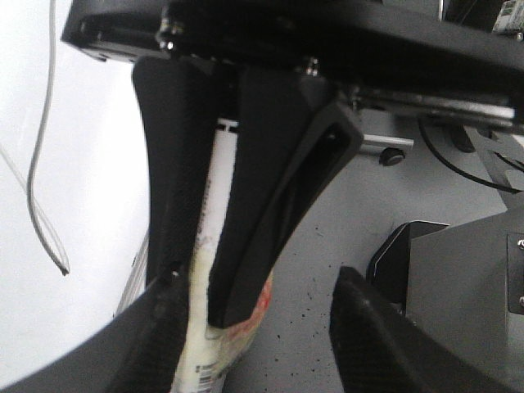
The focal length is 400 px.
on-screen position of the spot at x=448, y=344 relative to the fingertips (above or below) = below
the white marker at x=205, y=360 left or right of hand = left
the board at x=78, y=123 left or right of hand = left
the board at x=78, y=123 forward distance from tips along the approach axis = 20.3 cm
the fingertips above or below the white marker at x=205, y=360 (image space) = above
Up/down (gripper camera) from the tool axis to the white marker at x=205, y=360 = down
